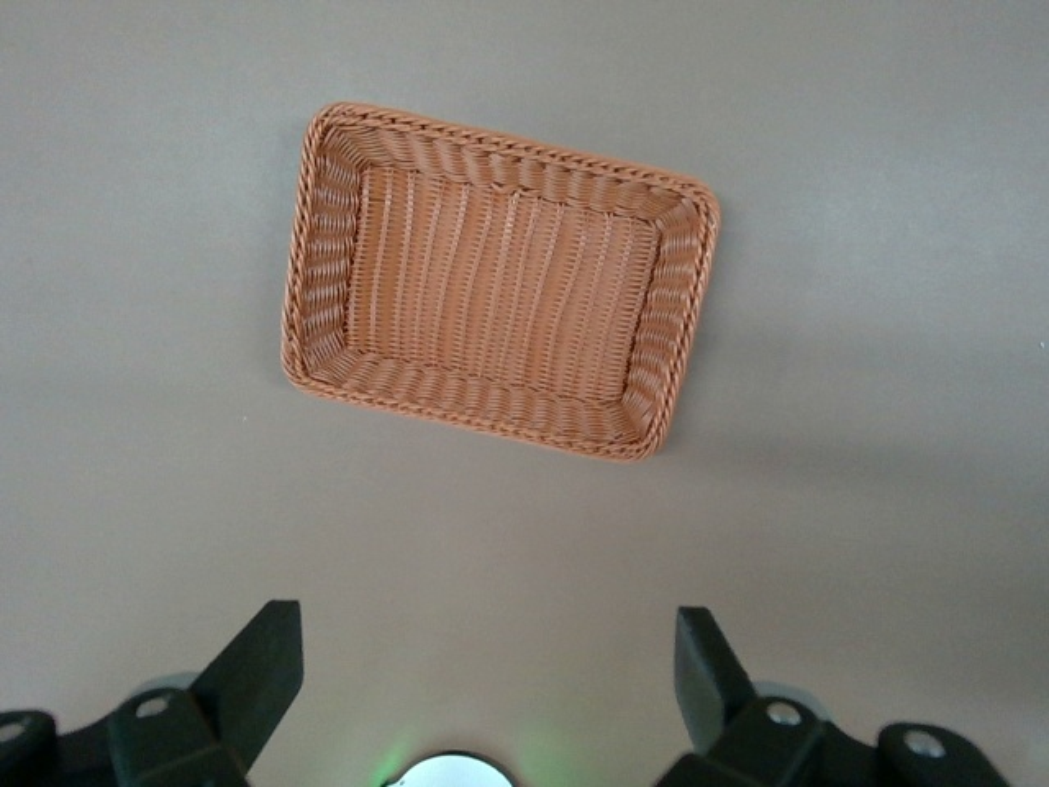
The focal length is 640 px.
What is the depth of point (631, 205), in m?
0.551
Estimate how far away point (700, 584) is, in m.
0.653
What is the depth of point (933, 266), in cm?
57.5
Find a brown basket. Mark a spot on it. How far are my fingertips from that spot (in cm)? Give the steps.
Where the fingertips would meet: at (489, 640), depth ≈ 16.4 cm
Brown basket: at (504, 286), depth ≈ 58.8 cm
Forward = object depth - fingertip depth = 58.8 - 16.4 = 42.4 cm
Right of the fingertips ≈ -1.3 cm
Down from the fingertips ≈ -16.8 cm
Straight-line distance = √(forward² + right² + down²) = √(42.4² + (-1.3)² + (-16.8)²) = 45.6 cm
